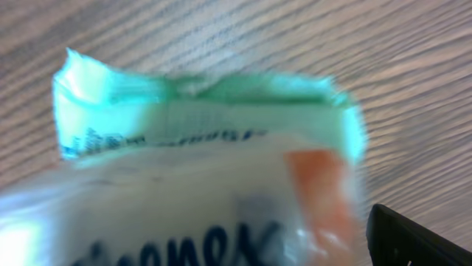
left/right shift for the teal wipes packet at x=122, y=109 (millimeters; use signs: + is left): +75
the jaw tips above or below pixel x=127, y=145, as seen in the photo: below
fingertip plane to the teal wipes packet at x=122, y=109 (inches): 3.0
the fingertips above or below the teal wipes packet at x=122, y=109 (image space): below
